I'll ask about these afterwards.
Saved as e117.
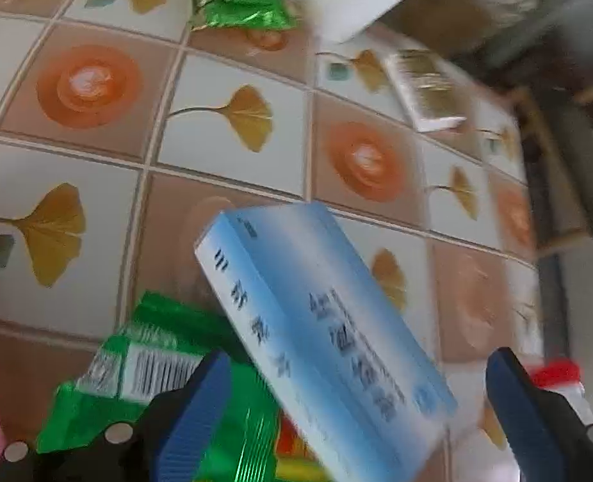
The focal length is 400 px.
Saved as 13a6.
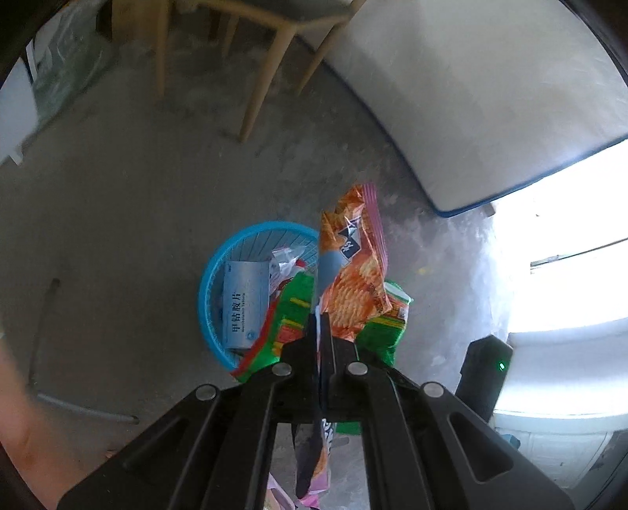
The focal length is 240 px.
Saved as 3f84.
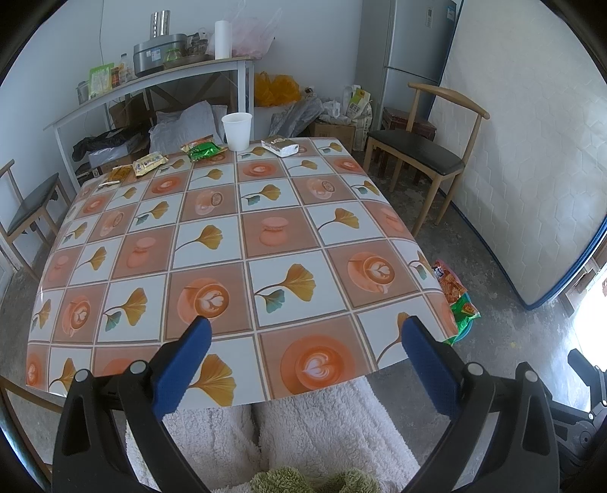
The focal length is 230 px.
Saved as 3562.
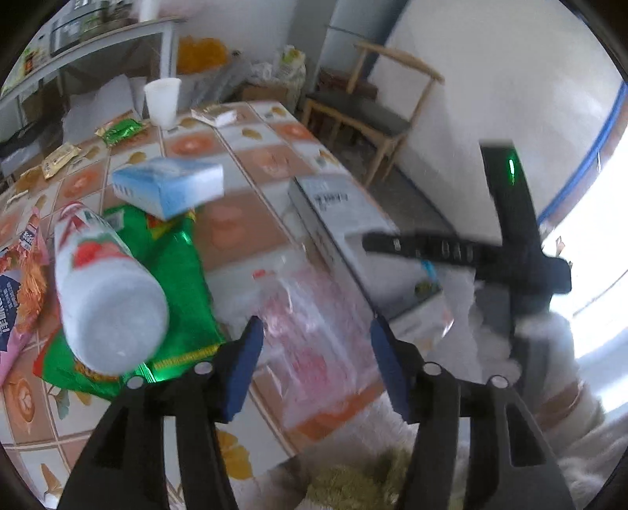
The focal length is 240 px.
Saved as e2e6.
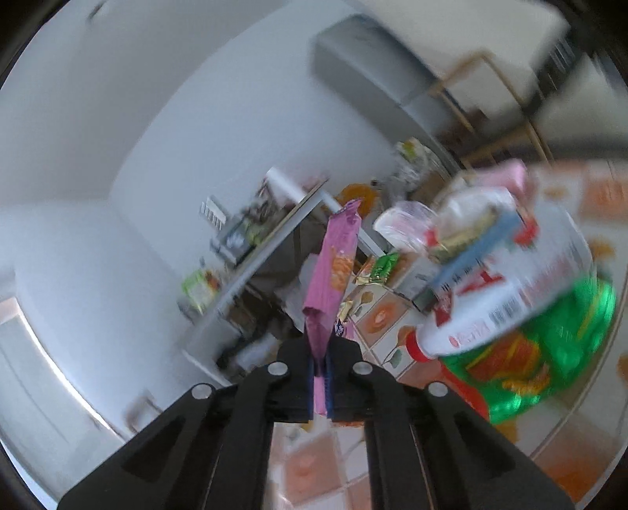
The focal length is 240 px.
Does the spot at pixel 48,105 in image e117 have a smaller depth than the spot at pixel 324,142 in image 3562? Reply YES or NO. YES
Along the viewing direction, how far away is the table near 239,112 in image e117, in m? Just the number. 0.248
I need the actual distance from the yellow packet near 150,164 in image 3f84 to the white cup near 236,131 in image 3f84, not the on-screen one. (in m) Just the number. 0.225
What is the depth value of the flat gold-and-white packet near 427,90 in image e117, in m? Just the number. 0.318
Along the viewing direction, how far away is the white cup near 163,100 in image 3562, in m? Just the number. 0.295
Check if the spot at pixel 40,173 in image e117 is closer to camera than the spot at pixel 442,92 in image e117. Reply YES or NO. YES
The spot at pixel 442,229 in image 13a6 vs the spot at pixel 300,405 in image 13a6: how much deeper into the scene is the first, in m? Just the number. 0.853
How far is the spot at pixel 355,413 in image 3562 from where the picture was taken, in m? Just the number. 0.162
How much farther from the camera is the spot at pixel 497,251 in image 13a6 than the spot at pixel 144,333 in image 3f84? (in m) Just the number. 1.017
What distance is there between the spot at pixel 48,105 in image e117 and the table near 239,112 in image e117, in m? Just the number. 0.125
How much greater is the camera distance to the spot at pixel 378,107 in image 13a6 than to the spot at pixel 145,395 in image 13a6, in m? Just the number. 0.426
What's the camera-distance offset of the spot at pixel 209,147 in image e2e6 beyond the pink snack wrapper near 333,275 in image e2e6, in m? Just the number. 1.938
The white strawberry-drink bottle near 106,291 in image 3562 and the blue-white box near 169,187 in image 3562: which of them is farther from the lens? blue-white box
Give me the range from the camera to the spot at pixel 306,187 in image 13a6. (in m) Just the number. 0.649
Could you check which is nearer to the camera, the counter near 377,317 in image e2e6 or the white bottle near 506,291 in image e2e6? white bottle
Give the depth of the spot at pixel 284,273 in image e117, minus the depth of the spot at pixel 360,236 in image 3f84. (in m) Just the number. -0.155
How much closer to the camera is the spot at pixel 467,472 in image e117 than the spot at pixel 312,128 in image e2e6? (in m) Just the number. 1.794
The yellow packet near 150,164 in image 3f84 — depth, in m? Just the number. 0.441
